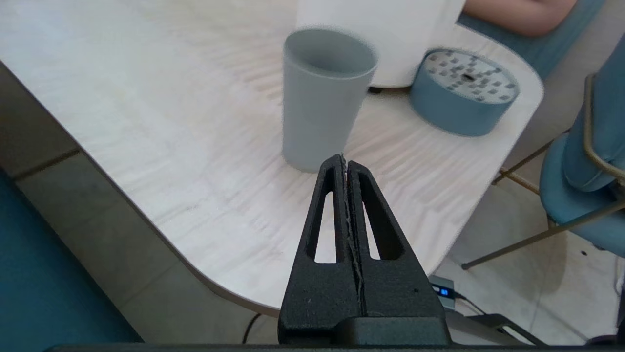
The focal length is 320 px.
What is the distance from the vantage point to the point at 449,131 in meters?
0.41

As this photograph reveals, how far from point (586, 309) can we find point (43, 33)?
65.12 inches

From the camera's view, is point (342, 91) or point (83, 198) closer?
point (342, 91)

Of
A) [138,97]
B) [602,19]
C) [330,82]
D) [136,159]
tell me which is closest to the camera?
[330,82]

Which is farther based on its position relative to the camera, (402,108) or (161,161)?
(402,108)

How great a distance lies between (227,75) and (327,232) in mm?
275

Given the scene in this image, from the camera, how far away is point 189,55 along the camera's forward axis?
465 millimetres

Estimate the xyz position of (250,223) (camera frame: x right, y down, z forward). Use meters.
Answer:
(-0.057, 0.040, 0.291)

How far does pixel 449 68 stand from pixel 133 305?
94.1cm

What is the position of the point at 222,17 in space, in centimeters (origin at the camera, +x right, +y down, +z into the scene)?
(-15.8, -28.0, 55.8)

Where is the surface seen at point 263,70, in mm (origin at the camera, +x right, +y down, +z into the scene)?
(-72, -155, 460)

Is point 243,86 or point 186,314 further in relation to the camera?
point 186,314

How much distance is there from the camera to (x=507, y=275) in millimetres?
1178

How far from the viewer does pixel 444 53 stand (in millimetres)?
441

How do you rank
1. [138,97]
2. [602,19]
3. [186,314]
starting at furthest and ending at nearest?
[602,19]
[186,314]
[138,97]

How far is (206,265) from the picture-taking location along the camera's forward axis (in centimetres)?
25.8

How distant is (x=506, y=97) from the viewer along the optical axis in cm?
39.3

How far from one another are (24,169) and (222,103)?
114.3 cm

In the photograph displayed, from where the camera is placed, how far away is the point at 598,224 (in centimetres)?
80.4

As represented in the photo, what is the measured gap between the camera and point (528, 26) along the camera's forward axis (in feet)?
3.56

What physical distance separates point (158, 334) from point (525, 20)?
1.47 metres

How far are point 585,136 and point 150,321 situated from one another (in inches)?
47.86

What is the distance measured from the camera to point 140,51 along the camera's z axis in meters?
0.46
